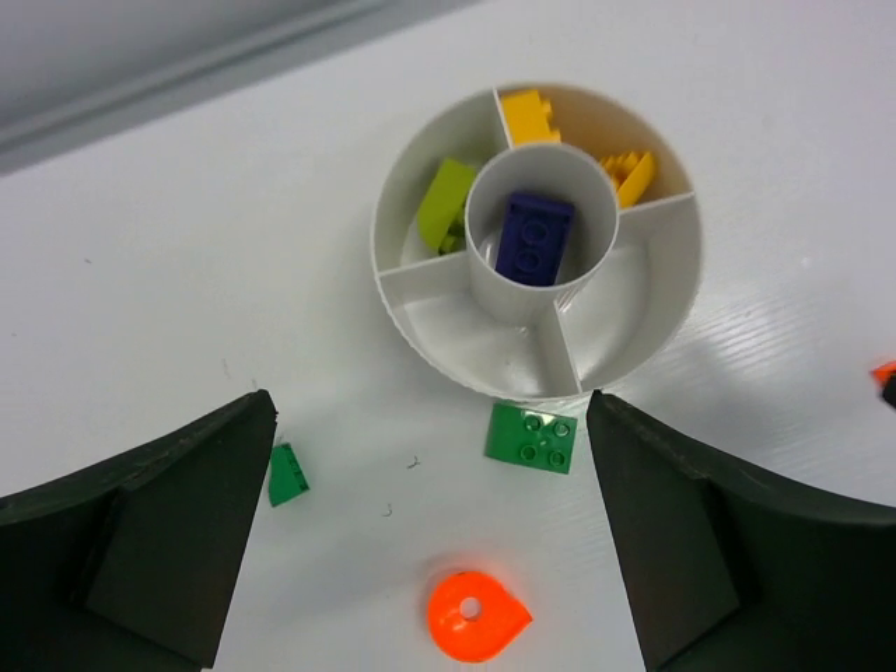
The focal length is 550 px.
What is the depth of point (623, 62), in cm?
35.4
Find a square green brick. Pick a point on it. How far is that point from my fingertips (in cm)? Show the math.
Where the fingertips would meet: at (428, 405), depth: about 14.9 cm
Square green brick: at (534, 440), depth: about 30.8 cm
Ahead = object depth - fingertip depth = 30.8 - 14.9 = 15.9 cm
Right of the fingertips: about 5.2 cm
Down from the fingertips: about 3.9 cm
Distance = sqrt(ahead^2 + right^2 + down^2) = sqrt(15.9^2 + 5.2^2 + 3.9^2) = 17.2 cm
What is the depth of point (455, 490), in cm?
32.3
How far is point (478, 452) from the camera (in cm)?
32.5
